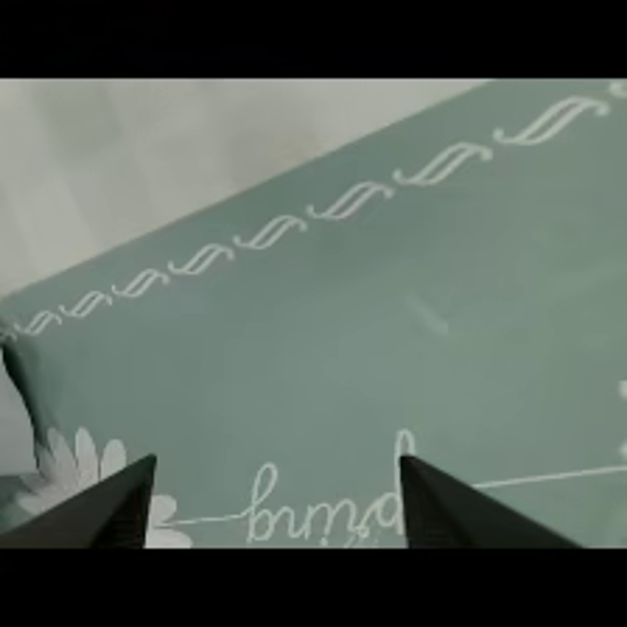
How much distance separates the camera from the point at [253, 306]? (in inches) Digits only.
10.4
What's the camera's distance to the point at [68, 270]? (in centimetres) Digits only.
30.7
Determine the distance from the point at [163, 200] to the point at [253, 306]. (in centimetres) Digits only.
6.1
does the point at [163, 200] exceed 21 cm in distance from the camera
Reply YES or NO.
YES.
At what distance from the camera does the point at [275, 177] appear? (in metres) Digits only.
0.247
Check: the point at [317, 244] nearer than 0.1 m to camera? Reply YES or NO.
NO.
